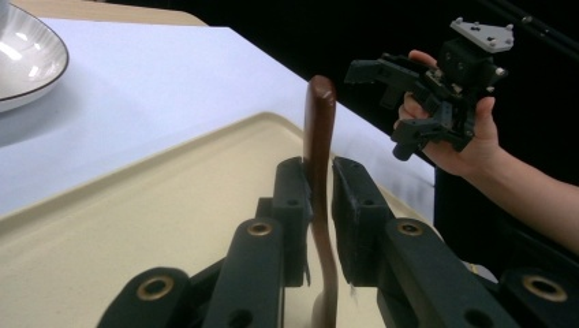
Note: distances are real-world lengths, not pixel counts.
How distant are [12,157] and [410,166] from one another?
510 millimetres

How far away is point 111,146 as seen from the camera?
23.5 cm

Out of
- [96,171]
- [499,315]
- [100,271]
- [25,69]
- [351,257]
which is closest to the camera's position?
[499,315]

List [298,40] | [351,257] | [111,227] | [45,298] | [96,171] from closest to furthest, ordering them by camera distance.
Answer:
[351,257], [45,298], [111,227], [96,171], [298,40]

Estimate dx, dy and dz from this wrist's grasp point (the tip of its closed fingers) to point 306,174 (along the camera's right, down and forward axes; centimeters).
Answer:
(-0.5, -0.4, -2.4)

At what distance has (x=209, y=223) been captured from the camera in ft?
0.728

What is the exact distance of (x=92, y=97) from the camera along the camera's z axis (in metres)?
0.266

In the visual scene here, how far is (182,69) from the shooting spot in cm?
38.9

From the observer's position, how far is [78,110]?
247 mm

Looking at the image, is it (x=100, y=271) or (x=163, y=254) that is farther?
(x=163, y=254)

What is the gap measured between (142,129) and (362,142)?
0.336 metres

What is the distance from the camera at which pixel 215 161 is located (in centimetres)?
27.6

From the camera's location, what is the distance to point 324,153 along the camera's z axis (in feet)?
0.285

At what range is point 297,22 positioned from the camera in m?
1.241

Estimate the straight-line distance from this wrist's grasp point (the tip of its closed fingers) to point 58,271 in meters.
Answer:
0.144

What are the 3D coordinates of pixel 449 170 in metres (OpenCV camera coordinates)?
(0.208, 0.008, 0.383)

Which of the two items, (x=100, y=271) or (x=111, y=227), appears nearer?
(x=100, y=271)

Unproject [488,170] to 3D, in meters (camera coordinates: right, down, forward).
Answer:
(0.245, 0.007, 0.363)

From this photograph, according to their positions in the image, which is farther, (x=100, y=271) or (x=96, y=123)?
(x=96, y=123)

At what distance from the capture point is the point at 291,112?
1.466 ft

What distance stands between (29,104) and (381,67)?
12.79 inches

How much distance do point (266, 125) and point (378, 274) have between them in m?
0.315

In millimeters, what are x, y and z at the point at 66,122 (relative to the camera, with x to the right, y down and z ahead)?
(-176, -33, 231)

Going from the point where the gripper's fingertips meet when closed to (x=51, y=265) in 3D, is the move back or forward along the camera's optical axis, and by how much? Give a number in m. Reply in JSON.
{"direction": "forward", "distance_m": 0.039}

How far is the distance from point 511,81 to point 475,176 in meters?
0.918

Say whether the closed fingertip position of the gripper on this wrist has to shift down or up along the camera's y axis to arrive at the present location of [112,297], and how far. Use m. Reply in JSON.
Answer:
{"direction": "down", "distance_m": 0.063}

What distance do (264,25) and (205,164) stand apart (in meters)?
1.197
